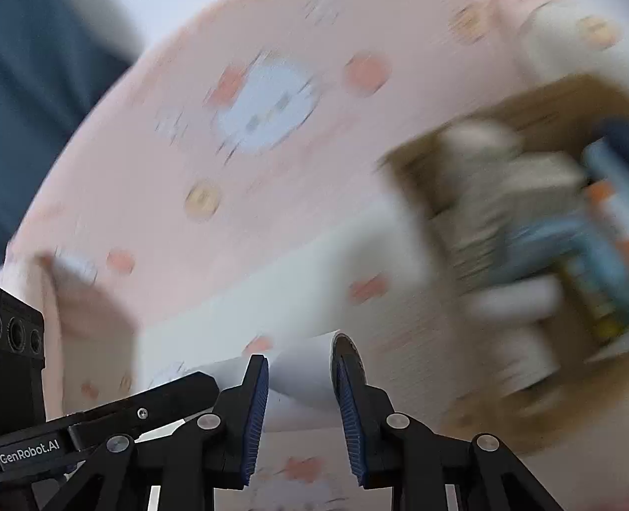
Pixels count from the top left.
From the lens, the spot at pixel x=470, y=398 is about 283 mm away.
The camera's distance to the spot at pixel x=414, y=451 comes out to 61 mm.
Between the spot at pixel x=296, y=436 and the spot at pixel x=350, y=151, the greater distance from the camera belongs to the spot at pixel x=350, y=151.
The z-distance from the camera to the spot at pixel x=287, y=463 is 339 mm.
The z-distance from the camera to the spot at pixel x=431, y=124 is 399 mm.
